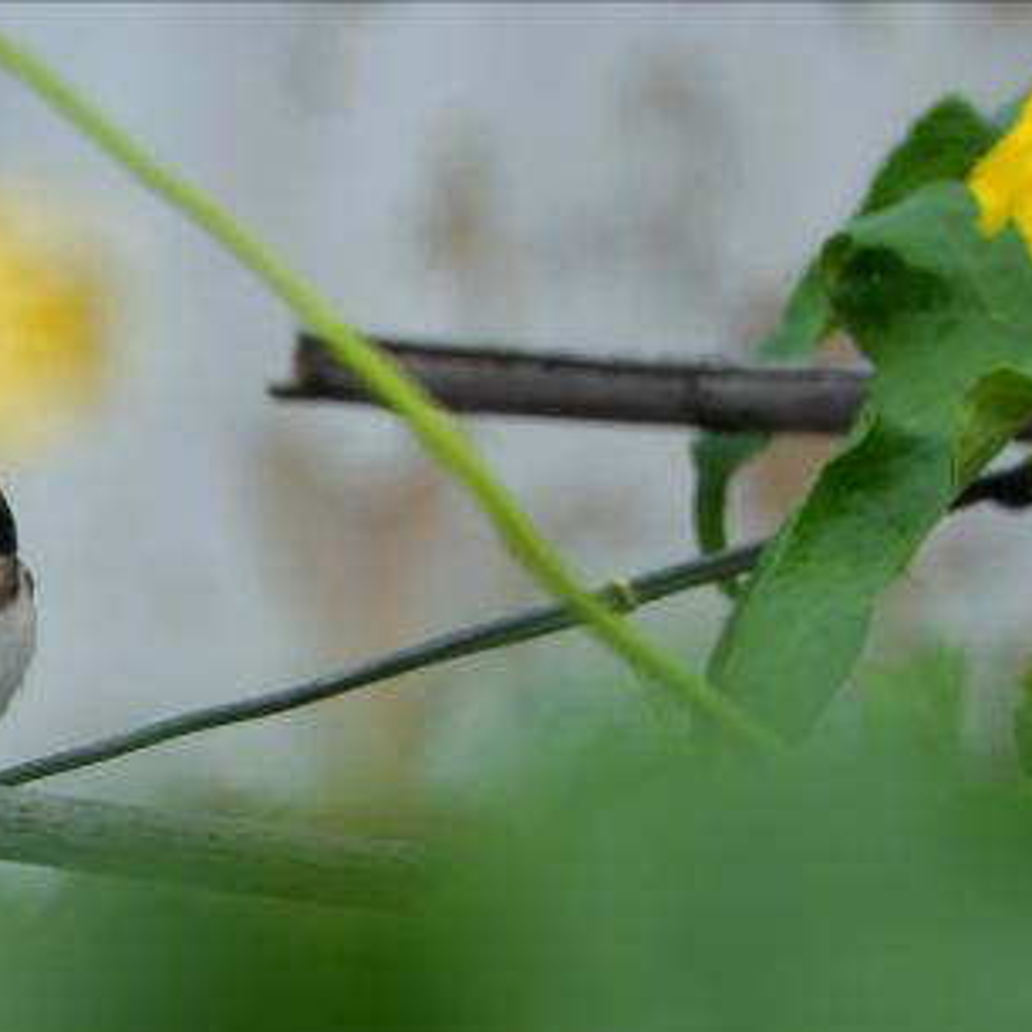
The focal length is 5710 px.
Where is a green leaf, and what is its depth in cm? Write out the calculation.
Pixel: (898, 433)
Edge pixels: (763, 716), (999, 237)
Span in pixels = √((999 - 763)² + (716 - 237)²) = 534 px
Real span ≈ 15.9 cm
Distance = focal length · real span / span in pixels = 5710 · 15.9 / 534 = 170.0 cm
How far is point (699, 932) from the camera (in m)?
0.901
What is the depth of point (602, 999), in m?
0.892
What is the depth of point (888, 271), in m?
1.830
